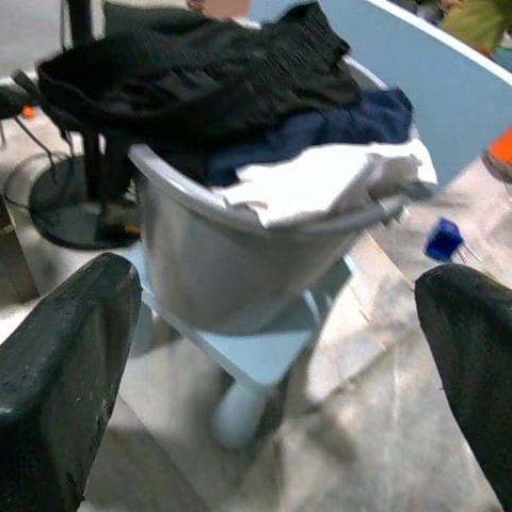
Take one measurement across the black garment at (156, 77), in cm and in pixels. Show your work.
Physical size ≈ 26.7 cm
Edges: (40, 82), (347, 71)
Size in the image = sqrt((347 - 40)^2 + (82 - 71)^2) = 307 px
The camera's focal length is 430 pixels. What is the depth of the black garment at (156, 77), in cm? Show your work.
Distance = focal length * physical size / size in the image = 430 * 26.7 / 307 = 37.4 cm
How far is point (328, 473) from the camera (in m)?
0.786
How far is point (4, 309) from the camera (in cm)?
84.0
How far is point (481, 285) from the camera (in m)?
0.081
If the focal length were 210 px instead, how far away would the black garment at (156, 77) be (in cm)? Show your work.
Distance = focal length * physical size / size in the image = 210 * 26.7 / 307 = 18.3 cm
